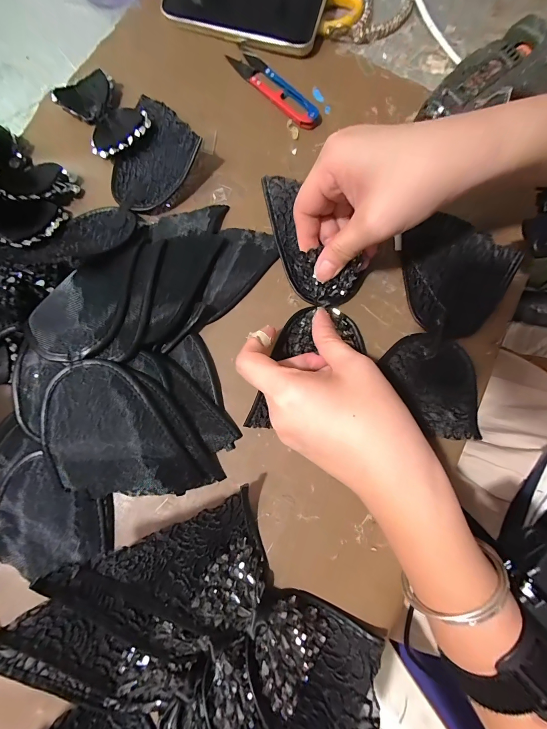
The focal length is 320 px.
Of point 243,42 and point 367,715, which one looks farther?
point 243,42

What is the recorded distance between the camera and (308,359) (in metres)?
0.241

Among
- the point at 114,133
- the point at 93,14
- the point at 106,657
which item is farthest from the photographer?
the point at 93,14

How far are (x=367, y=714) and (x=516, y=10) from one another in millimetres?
649

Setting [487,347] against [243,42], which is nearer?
[487,347]

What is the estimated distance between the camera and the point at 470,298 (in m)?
0.263

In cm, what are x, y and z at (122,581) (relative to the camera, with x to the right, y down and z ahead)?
(-8.9, 12.9, 18.8)

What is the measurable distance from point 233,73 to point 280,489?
0.398 m

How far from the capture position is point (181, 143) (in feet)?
0.908

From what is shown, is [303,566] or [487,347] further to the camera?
[487,347]

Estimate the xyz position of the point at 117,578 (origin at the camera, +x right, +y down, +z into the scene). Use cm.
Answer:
(-9.2, 12.6, 18.6)

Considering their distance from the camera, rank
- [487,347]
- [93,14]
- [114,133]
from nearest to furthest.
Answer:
[487,347] → [114,133] → [93,14]

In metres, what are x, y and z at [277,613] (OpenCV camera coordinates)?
(0.003, 0.166, 0.211)

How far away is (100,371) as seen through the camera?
21.5cm

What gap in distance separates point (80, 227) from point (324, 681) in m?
0.390

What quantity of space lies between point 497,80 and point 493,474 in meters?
0.357

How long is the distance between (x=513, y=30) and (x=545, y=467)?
0.405m

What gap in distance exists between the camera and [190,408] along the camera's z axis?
0.239 m

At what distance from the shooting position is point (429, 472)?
174 mm

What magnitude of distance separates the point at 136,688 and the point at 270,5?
59.6cm

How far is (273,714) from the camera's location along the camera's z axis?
0.615 ft

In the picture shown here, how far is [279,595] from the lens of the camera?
22.1 centimetres

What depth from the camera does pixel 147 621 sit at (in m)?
0.195
